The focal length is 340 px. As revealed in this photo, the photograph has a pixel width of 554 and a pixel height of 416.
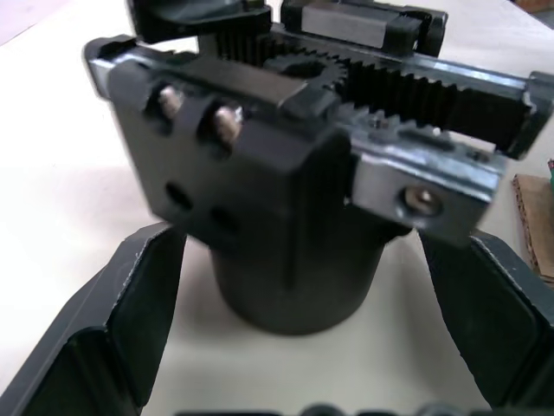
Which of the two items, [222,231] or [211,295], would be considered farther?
[211,295]

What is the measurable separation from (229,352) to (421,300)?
0.174ft

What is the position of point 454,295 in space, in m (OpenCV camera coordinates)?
(0.041, 0.020, 0.079)

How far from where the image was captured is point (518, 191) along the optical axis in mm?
125

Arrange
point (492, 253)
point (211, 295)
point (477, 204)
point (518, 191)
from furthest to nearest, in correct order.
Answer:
1. point (518, 191)
2. point (211, 295)
3. point (492, 253)
4. point (477, 204)

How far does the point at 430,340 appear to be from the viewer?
0.09m

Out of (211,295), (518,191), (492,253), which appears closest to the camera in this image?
(492,253)

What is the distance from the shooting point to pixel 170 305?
0.09m

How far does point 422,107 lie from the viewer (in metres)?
0.06

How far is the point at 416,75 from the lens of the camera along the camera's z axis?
2.37 inches

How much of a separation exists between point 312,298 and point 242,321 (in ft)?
0.08

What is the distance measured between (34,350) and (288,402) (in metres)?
0.05

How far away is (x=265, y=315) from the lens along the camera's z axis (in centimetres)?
8.3

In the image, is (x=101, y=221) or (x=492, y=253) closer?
(x=492, y=253)

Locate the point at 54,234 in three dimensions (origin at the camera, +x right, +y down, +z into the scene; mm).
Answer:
(-71, 9, 107)

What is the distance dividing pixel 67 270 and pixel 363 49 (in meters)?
0.10

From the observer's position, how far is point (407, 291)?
0.313ft

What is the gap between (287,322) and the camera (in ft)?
0.27

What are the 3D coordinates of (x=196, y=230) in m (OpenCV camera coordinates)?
(-0.016, 0.005, 0.067)

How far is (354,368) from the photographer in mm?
81

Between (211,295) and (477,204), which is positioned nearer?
(477,204)
